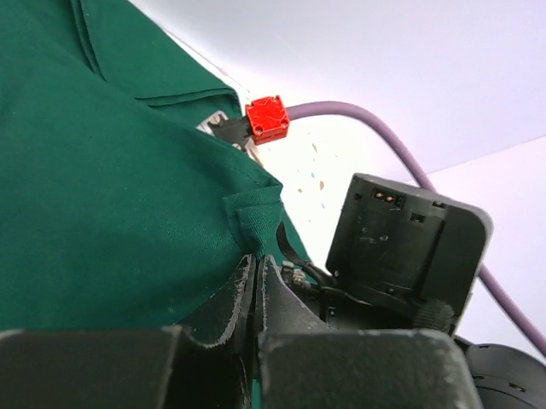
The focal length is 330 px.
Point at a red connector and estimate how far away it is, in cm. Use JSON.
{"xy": [266, 119], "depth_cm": 16.0}
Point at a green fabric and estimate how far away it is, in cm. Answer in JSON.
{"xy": [129, 196], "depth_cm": 16.3}
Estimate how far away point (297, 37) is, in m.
0.378
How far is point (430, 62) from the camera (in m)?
0.411
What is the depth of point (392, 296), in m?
0.143
